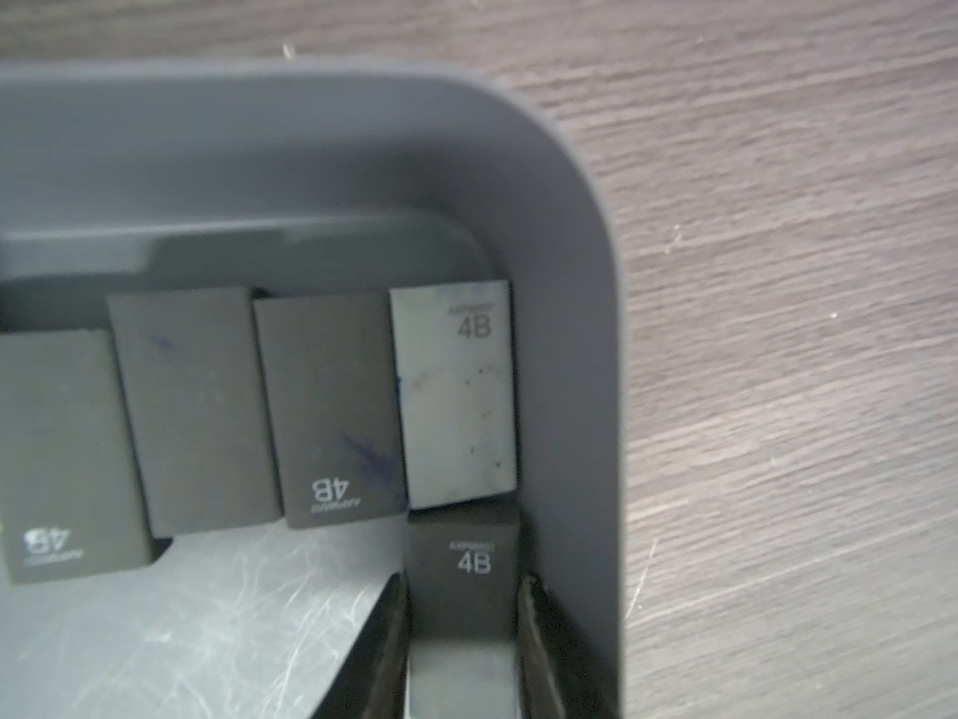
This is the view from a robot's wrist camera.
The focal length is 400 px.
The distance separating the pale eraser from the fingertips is 5 cm.
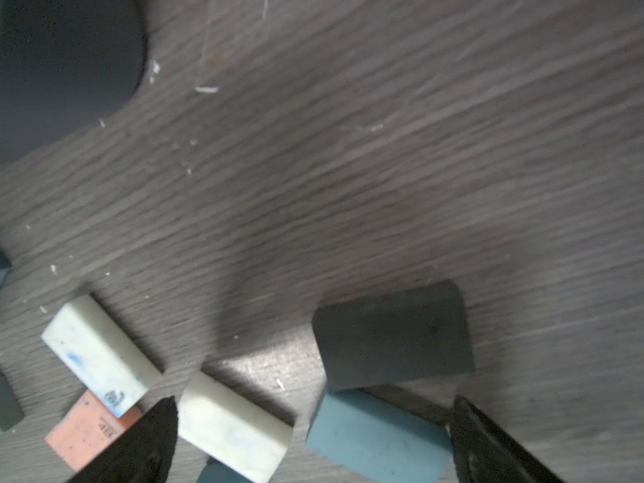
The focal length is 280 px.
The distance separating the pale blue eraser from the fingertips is 2 cm.
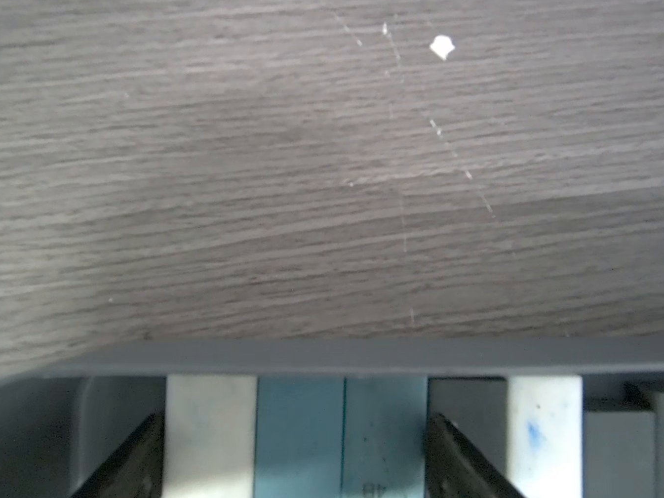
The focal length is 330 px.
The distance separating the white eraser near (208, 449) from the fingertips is 3 cm.
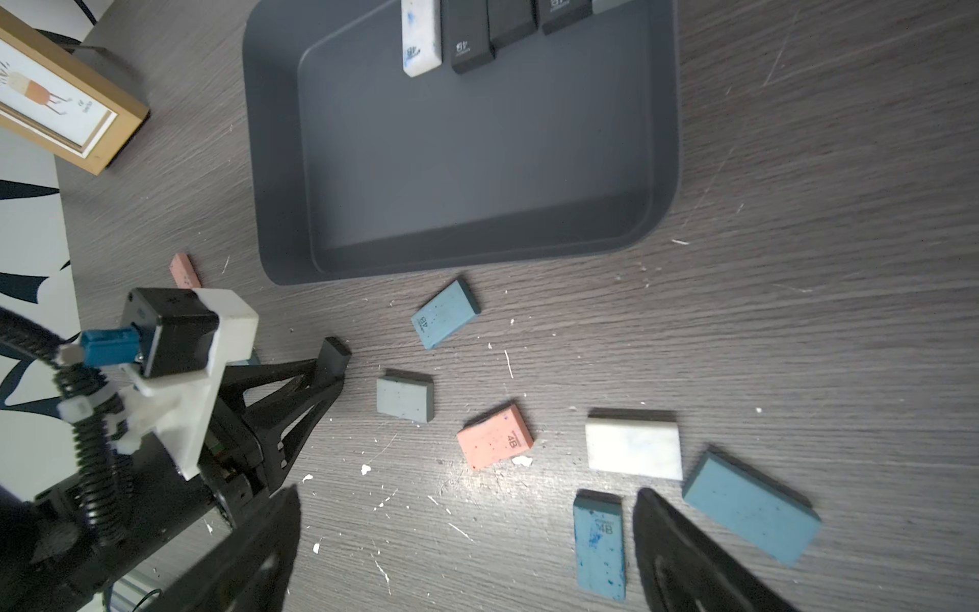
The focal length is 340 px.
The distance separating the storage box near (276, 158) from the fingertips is 28 cm.
